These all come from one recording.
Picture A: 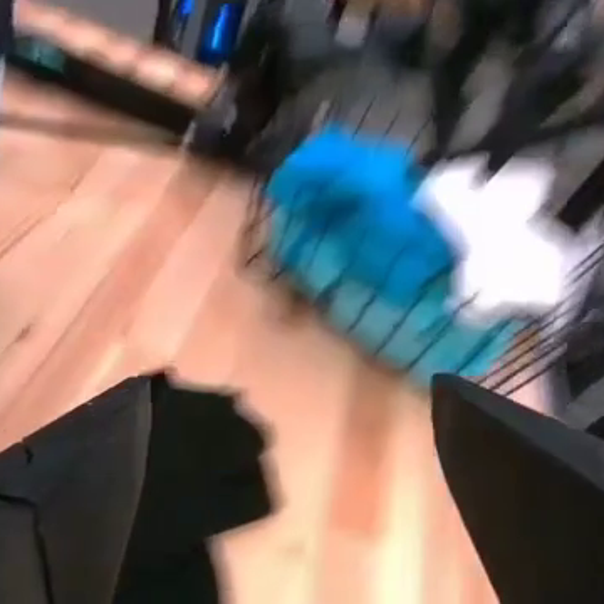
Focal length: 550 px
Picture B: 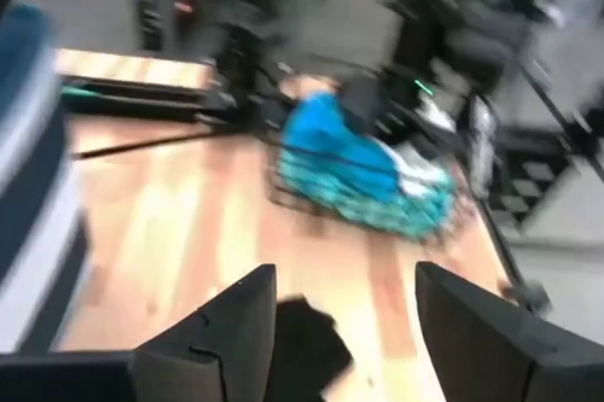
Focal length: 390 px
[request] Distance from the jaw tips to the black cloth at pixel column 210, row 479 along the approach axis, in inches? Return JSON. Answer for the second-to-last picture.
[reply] {"value_in": 7.8}
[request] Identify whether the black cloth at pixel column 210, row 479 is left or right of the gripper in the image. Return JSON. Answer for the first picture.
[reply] {"value": "left"}
